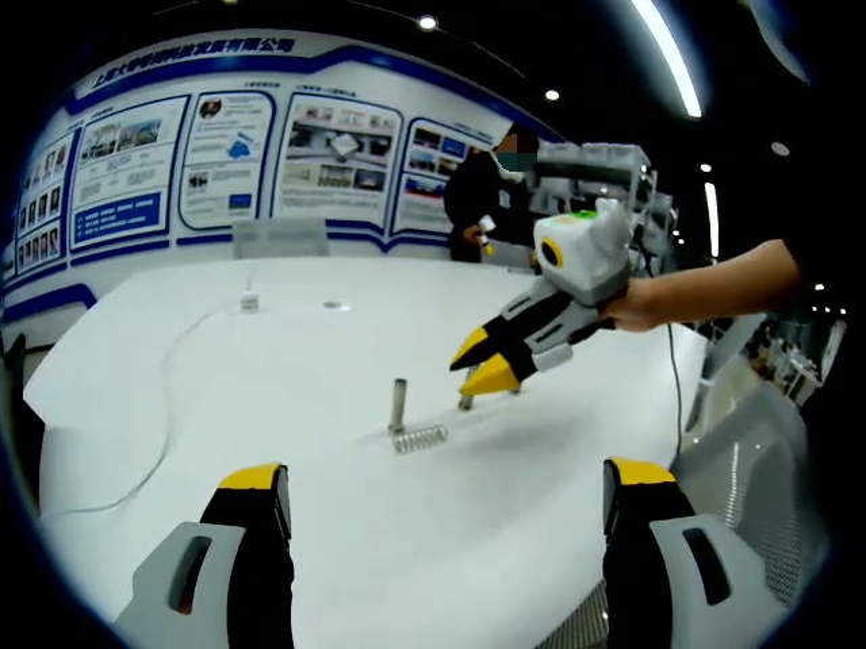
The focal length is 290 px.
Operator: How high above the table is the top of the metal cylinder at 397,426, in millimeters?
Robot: 57
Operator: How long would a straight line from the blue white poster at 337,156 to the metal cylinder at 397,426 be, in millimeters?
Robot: 2221
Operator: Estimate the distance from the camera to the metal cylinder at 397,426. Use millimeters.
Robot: 262
